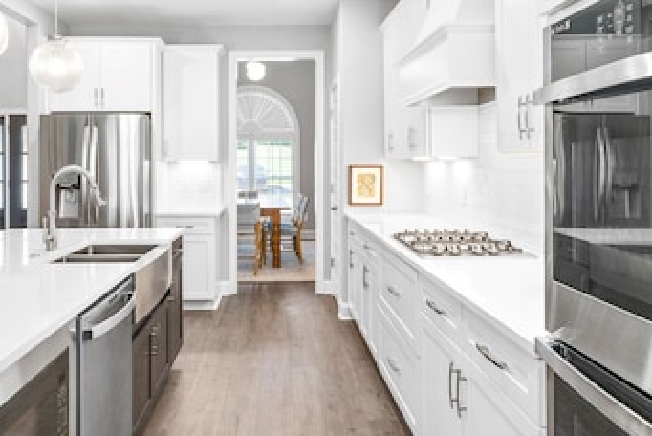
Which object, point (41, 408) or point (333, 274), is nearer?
point (41, 408)

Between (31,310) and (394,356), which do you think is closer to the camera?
(31,310)

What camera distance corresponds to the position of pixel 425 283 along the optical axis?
96.6 inches

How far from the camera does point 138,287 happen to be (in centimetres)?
262

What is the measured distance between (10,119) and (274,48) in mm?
4564

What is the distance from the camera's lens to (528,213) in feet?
9.63

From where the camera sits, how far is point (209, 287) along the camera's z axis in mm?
5437

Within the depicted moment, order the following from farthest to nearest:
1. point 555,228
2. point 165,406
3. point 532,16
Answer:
point 165,406, point 532,16, point 555,228

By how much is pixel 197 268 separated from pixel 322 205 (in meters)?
1.38

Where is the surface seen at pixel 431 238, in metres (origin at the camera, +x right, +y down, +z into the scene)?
(0.53, 0.09, 3.09)

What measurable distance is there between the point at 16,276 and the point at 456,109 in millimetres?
2504

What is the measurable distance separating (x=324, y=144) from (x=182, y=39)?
185cm

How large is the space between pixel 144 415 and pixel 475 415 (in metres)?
1.68

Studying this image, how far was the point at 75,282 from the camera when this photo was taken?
81.3 inches

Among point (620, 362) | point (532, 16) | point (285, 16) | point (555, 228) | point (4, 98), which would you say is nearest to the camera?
point (620, 362)

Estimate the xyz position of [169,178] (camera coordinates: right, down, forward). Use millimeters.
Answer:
(-1638, -419, 6043)

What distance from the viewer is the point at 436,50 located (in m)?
2.85

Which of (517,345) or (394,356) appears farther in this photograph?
(394,356)

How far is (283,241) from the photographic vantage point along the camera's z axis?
9533 millimetres

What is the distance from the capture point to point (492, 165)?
3405mm

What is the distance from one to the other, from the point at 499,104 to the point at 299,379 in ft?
7.02

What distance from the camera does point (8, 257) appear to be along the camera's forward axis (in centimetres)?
253

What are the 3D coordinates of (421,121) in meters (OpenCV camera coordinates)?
(0.60, -0.63, 3.82)
